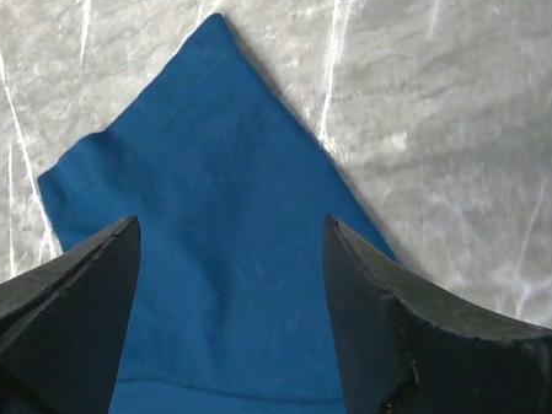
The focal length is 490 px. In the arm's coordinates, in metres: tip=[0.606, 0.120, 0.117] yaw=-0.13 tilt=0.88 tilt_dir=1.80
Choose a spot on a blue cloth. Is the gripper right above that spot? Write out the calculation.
Blue cloth: pixel (229, 381)
Where the gripper would land: (313, 196)
Offset right in the image ≈ -0.045 m
Offset up in the image ≈ -0.104 m
Image right, in the arm's axes = (cos(yaw), sin(yaw)) = (cos(-0.13), sin(-0.13)) = (0.992, -0.130)
Image up, in the arm's axes = (-sin(yaw), cos(yaw)) = (0.130, 0.992)
Move = offset right × image right + offset up × image up = -0.045 × (0.992, -0.130) + (-0.104) × (0.130, 0.992) = (-0.058, -0.097) m
New position = tip + move = (0.606, 0.120) + (-0.058, -0.097) = (0.548, 0.023) m
Distance to move = √((-0.058)² + (-0.097)²) = 0.113 m
Lined up (within 0.02 m)? 0.113 ≥ 0.02, so no
